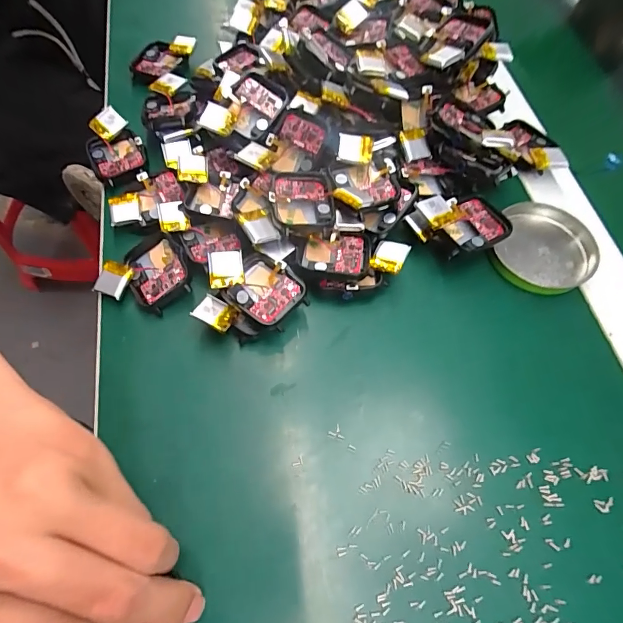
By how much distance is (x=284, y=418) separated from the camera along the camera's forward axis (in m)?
0.21

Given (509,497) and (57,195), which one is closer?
(509,497)

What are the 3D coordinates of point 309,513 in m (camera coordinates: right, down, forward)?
(-0.001, 0.101, 0.194)

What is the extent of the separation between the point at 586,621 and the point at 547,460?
69 mm

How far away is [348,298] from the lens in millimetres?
245

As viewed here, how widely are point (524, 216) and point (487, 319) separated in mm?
86

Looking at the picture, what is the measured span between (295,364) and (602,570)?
17.7cm

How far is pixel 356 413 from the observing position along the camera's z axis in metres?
0.22

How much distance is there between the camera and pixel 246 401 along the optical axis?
0.22 m

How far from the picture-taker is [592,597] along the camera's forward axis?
184 millimetres

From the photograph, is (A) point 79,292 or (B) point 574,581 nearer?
(B) point 574,581

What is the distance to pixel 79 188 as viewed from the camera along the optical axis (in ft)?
1.80

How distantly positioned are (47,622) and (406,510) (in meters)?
0.15

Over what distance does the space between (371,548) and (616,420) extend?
152mm

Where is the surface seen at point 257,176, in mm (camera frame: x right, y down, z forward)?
(-34, -81, 255)

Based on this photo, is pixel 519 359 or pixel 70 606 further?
pixel 519 359

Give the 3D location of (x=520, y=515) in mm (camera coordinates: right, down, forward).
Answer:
(102, 101, 199)

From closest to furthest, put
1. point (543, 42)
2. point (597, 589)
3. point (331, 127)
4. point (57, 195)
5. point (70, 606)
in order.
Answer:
point (70, 606) < point (597, 589) < point (331, 127) < point (57, 195) < point (543, 42)

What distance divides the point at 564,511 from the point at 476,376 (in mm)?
77

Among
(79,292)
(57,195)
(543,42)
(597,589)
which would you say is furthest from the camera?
(543,42)

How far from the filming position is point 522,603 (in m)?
0.18

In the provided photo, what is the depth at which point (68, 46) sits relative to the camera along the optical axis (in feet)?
1.99

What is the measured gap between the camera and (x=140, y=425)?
206 mm
